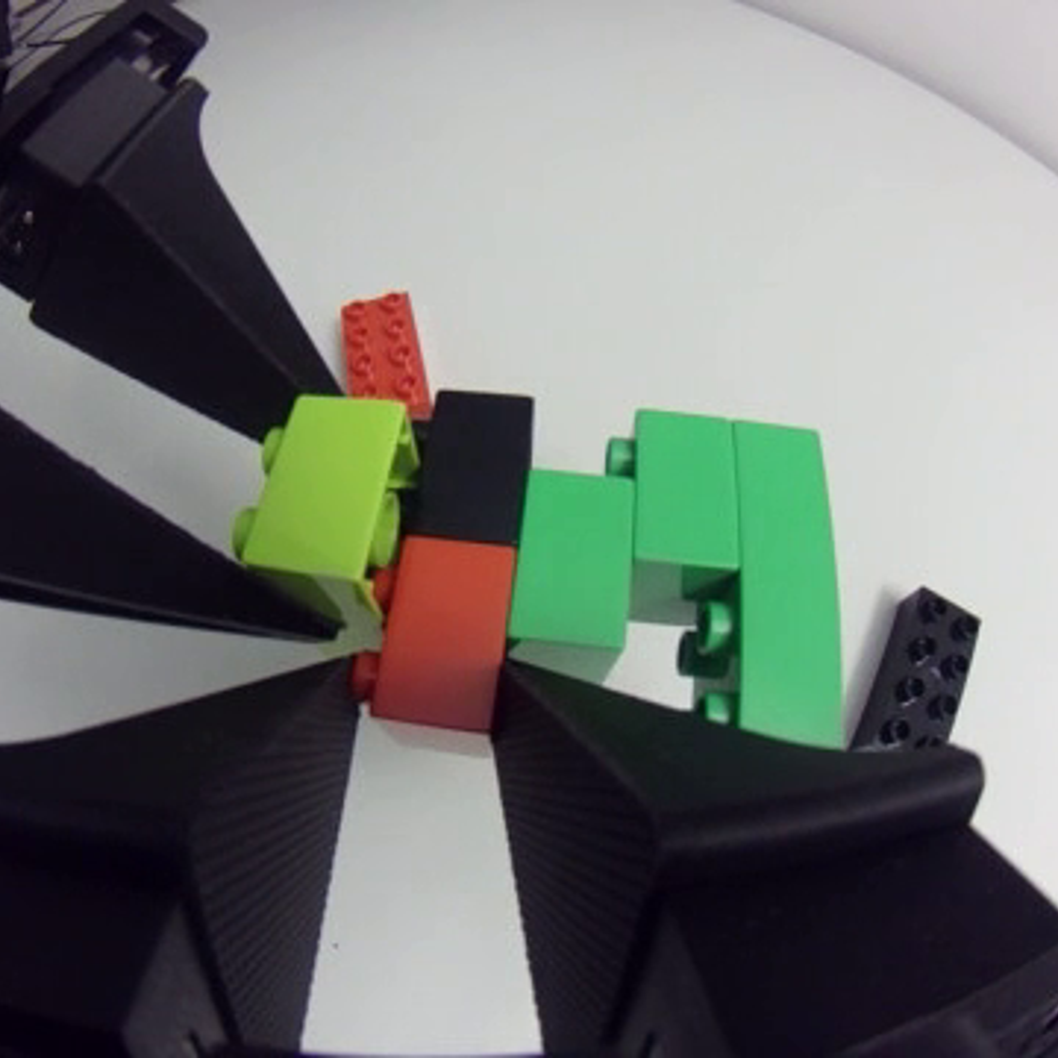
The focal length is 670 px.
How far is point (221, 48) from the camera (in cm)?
53.1
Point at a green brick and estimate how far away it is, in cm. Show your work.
Location: (580, 504)
Edges: (518, 553), (629, 564)
Apparent size = sqrt((629 - 518)**2 + (564 - 553)**2) = 112 px
Actual size ~ 1.8 cm
Distance = focal length * actual size / apparent size = 670 * 1.8 / 112 = 10.8 cm
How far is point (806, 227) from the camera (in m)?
0.305
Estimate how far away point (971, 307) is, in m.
0.267
